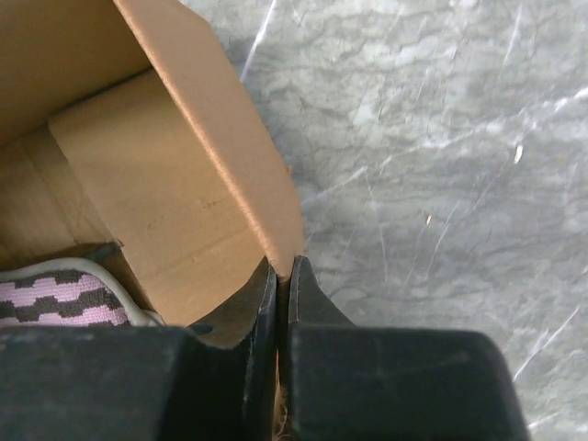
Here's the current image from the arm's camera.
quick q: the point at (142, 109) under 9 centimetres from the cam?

Nope.

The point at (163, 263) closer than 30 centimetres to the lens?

Yep.

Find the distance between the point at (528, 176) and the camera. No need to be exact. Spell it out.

Twenty centimetres.

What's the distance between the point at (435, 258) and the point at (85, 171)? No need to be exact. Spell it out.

Twenty centimetres.

